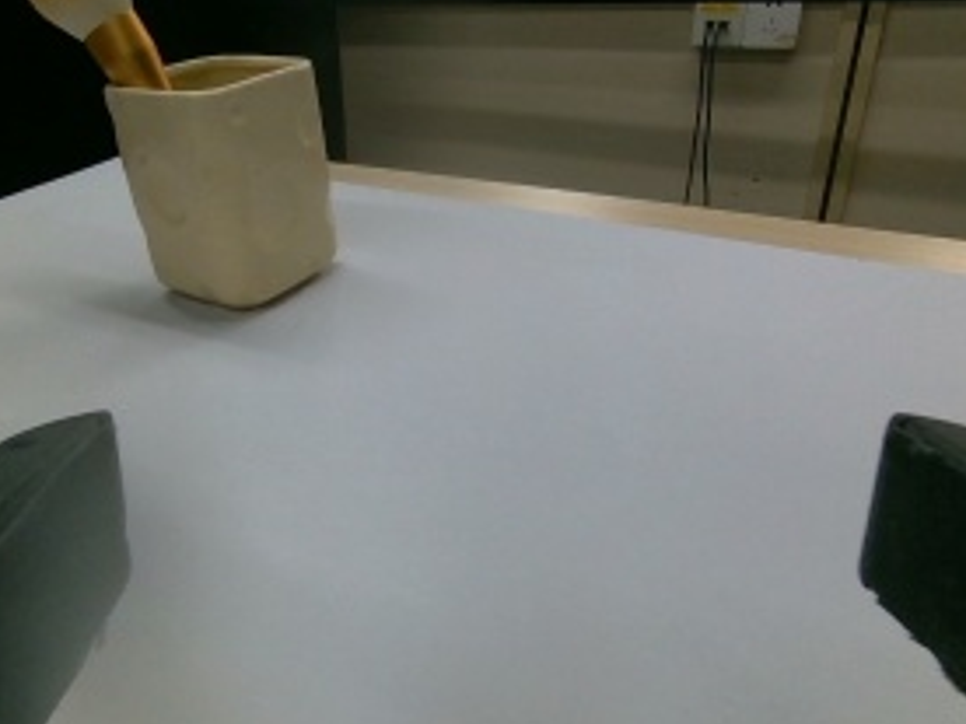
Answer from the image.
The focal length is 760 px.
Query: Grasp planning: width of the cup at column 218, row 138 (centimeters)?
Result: 9.5 cm
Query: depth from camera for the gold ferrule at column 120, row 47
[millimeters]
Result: 347 mm
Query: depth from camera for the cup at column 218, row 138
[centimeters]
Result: 33.6 cm
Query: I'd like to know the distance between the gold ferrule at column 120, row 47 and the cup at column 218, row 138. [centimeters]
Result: 6.8 cm
